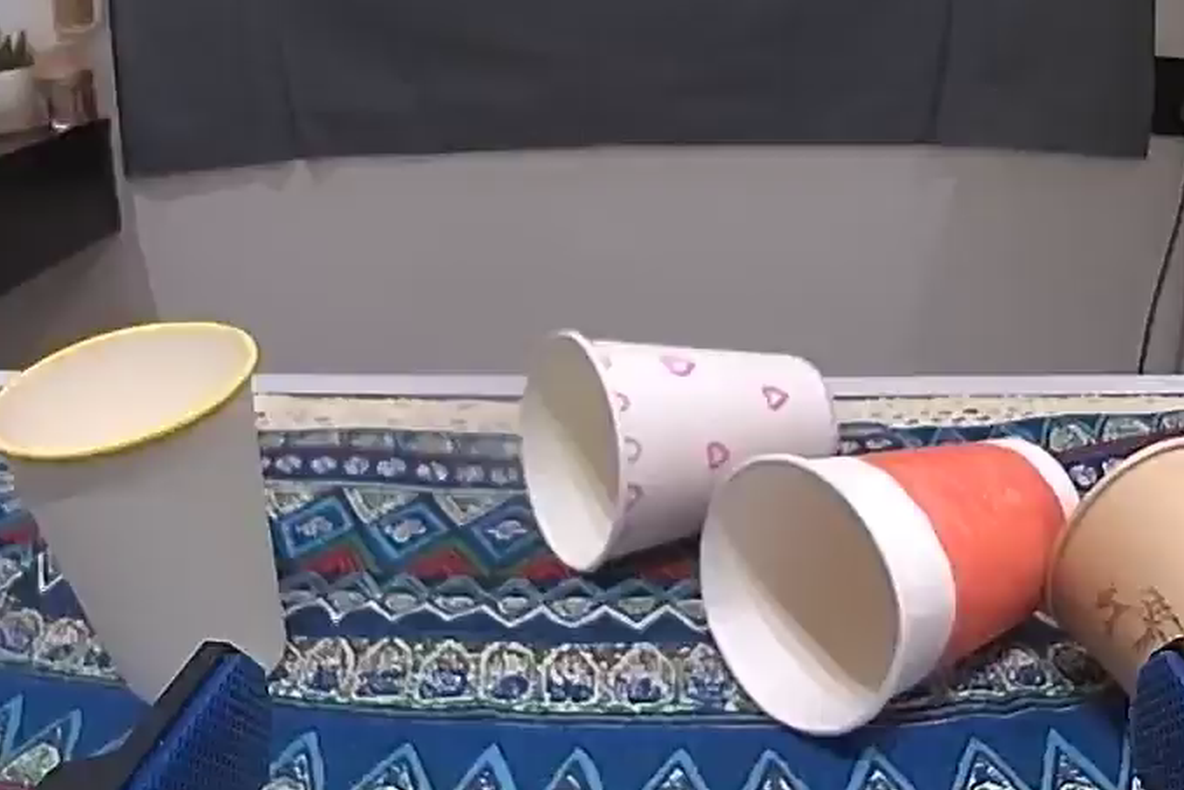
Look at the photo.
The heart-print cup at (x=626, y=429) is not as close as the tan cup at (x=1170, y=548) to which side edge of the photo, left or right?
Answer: Right.
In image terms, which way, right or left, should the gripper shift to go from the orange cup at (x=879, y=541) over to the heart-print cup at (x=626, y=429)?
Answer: Left.
